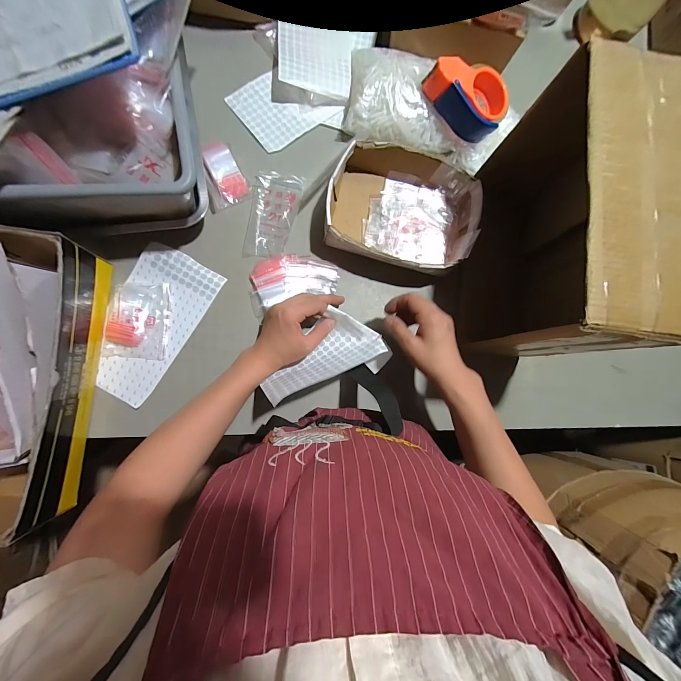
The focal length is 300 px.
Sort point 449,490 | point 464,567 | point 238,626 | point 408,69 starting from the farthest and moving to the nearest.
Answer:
point 408,69, point 449,490, point 464,567, point 238,626

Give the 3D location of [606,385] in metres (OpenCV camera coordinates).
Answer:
(0.503, 0.085, 0.572)

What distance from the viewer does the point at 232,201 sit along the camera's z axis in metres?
0.489

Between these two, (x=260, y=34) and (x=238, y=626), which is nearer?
(x=238, y=626)

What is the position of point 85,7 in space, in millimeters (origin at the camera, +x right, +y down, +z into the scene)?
(-232, -302, 274)

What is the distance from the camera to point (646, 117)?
1.019ft

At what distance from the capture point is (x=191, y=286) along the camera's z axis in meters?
0.471

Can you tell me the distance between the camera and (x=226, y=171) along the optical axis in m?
0.485

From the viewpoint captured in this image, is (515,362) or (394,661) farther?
(515,362)

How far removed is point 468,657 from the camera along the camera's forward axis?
159mm

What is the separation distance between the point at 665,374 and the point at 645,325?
49.0 cm

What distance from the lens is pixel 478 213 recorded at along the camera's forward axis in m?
0.487

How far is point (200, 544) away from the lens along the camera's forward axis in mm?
193

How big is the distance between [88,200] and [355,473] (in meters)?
0.451

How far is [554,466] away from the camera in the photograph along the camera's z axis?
642mm

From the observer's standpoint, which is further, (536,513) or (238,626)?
(536,513)

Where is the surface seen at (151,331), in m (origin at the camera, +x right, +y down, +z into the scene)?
(-0.283, -0.013, 0.453)

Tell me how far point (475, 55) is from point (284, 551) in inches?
31.10

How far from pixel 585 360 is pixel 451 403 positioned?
1.273ft

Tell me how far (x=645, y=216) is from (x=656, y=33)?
735 millimetres

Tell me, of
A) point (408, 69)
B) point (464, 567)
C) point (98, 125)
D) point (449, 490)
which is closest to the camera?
point (464, 567)

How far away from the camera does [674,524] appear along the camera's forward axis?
17.94 inches

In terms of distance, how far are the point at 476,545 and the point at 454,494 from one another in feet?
0.123
